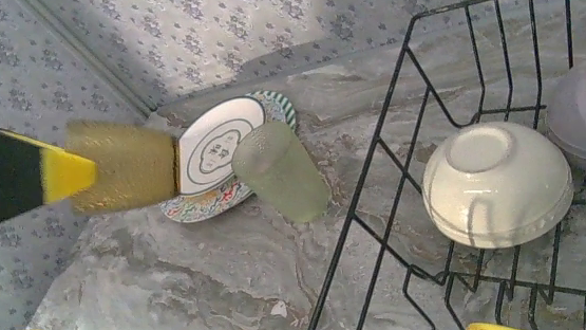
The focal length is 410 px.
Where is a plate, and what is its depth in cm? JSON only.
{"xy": [206, 146], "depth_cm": 70.2}
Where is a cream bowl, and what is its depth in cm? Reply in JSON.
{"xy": [497, 188], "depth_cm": 31.0}
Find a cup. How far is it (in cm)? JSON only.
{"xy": [272, 162], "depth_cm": 42.8}
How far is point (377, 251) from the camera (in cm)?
43.2
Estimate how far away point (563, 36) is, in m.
0.452
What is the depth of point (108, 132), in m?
0.297
